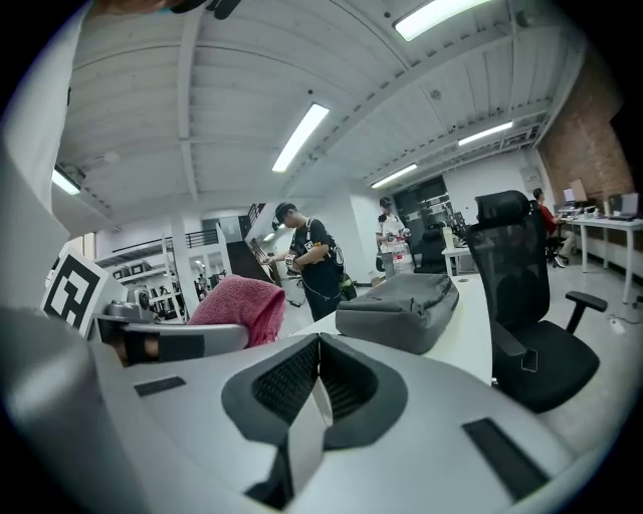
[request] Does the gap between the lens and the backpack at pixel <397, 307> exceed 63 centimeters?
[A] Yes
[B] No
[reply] B
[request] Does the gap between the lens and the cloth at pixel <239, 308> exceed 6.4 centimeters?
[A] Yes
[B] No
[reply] A
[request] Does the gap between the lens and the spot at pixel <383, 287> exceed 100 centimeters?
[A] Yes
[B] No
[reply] B
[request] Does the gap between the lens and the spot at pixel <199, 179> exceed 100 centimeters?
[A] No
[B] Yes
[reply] B
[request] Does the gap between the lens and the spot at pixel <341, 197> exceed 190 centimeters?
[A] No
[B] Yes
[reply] B
